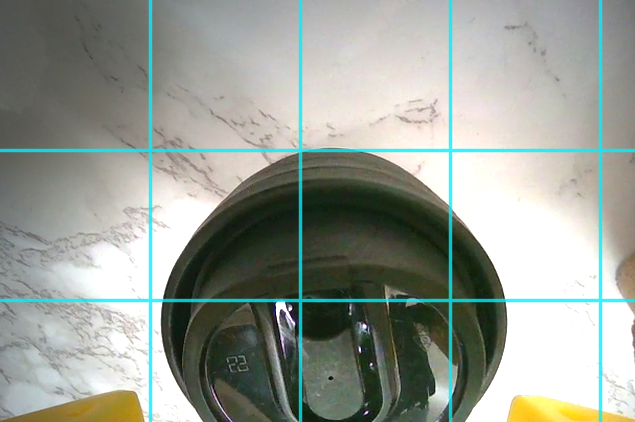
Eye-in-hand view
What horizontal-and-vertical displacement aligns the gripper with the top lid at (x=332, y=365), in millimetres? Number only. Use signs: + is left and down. -2, -11
